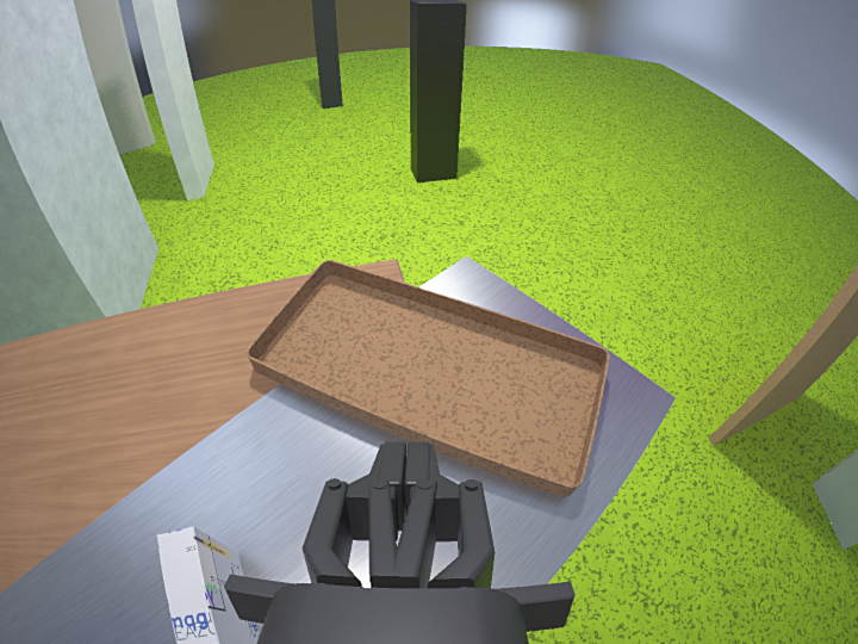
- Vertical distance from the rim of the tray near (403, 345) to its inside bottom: 1.8cm
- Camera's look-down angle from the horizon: 49 deg
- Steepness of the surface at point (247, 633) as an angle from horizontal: 90 deg
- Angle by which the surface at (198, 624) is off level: 0 deg
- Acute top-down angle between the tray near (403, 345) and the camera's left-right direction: 23 deg
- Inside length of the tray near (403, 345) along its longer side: 26.3cm
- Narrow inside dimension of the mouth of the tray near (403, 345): 12.1cm
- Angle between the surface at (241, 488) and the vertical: 90 deg
